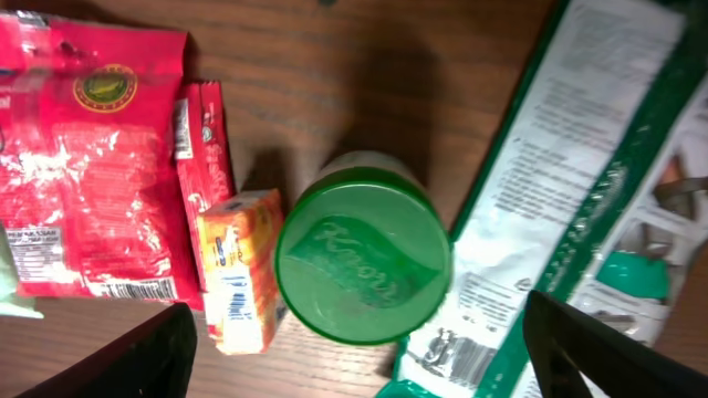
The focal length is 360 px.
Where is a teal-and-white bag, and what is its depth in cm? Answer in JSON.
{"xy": [574, 210], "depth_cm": 19.0}
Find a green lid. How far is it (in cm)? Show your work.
Location: (363, 261)
Endpoints: (309, 188), (417, 327)
Size in the image = √((417 − 309)² + (327 − 188)²) = 176 px
Physical size ≈ 6.6 cm
Depth = focal length × physical size / size in the image = 360 × 6.6 / 176 = 13.5 cm
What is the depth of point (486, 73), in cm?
19.0
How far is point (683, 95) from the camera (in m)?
0.172
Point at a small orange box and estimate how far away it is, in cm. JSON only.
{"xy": [238, 268], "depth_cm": 16.8}
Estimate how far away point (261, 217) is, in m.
0.177
